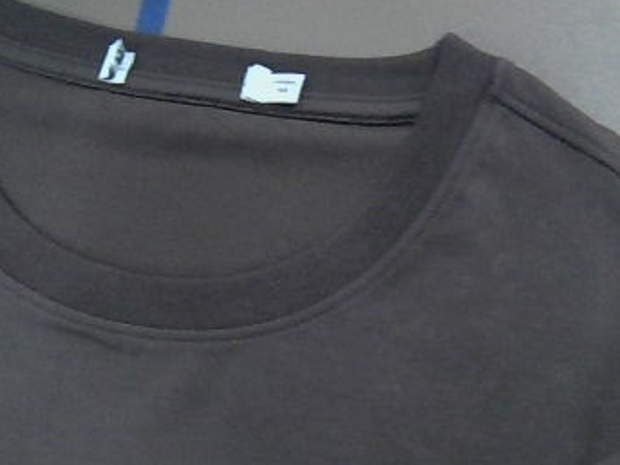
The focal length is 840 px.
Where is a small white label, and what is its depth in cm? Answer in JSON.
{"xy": [263, 87], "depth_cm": 27.1}
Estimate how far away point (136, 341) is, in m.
0.259
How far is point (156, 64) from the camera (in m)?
0.277
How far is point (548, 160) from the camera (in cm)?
25.7
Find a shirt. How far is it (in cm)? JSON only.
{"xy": [375, 408], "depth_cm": 24.7}
